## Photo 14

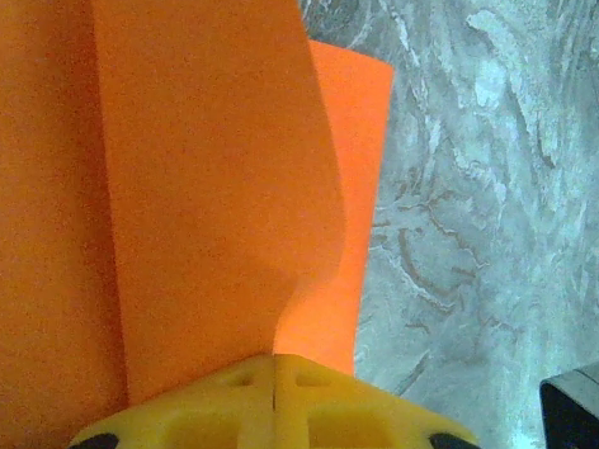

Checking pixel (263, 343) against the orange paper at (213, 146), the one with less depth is the orange paper at (213, 146).
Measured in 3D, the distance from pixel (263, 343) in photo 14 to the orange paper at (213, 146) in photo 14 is 1.5 inches.
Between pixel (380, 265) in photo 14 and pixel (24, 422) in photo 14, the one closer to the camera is pixel (24, 422) in photo 14.
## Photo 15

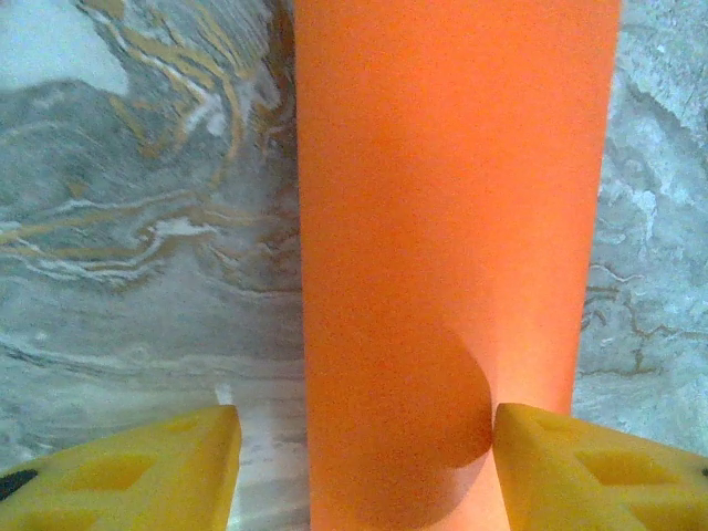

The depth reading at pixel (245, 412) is 4.0 inches.
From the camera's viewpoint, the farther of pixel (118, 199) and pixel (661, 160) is pixel (661, 160).
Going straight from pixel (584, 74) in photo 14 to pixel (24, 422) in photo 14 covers 10.2 inches.
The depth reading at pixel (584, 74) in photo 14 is 9.3 inches.
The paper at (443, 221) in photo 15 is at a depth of 3.2 inches.
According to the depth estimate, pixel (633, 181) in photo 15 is 5.5 inches from the camera.
